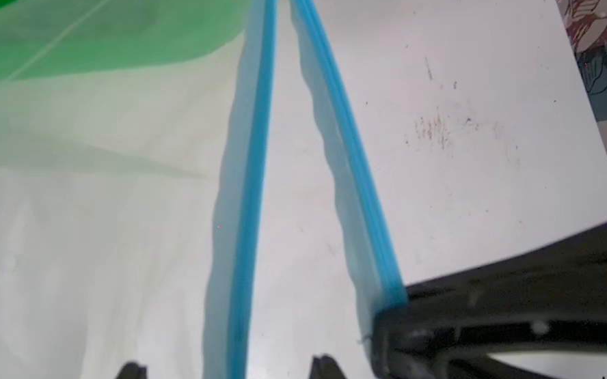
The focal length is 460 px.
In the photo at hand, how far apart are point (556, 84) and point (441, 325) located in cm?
52.6

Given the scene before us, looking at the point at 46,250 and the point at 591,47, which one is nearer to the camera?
the point at 46,250

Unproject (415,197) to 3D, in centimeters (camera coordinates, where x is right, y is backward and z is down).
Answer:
(9.4, -43.6, 0.3)

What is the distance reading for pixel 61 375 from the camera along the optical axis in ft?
0.923

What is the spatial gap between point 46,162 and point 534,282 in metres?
0.275

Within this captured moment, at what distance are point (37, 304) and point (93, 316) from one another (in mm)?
35

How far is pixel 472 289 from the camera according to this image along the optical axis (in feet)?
0.359

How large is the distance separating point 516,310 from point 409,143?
1.129 feet

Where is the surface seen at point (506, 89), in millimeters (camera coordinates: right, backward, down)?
(204, -509, -100)

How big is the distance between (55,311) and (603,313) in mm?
283

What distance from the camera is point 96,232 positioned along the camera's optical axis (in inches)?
11.55

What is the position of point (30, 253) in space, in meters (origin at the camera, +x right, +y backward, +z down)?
(-0.172, -0.272, 0.038)

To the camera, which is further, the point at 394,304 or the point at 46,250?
the point at 46,250

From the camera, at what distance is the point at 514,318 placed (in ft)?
0.334

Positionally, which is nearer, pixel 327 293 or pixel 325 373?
pixel 325 373

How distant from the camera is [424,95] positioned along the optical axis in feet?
1.476

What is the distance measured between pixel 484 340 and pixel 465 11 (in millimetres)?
447

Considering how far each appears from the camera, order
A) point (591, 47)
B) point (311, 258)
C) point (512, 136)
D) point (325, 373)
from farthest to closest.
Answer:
point (591, 47), point (512, 136), point (311, 258), point (325, 373)

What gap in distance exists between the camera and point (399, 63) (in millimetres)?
436

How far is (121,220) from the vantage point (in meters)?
0.302

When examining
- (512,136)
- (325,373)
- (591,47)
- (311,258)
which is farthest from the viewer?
(591,47)

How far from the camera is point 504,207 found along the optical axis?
0.493 metres

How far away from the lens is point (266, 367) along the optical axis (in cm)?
35.5
